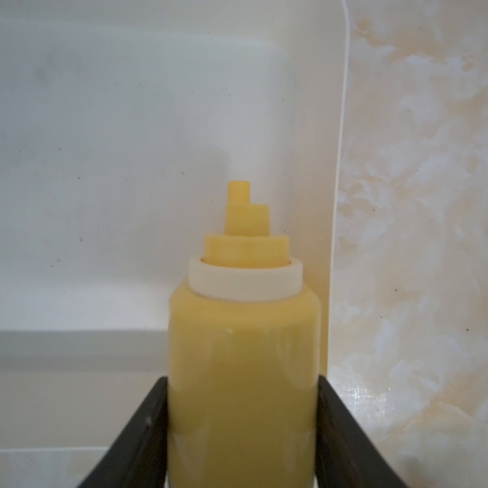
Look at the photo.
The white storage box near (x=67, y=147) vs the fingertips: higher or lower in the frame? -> higher
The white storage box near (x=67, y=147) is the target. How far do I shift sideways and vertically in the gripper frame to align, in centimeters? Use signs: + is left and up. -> 8.7, 6.4
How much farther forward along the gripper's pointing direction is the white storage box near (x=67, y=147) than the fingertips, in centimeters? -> 7.7
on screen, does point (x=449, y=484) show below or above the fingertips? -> below
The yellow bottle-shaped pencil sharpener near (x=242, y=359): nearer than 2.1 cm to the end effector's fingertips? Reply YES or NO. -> NO
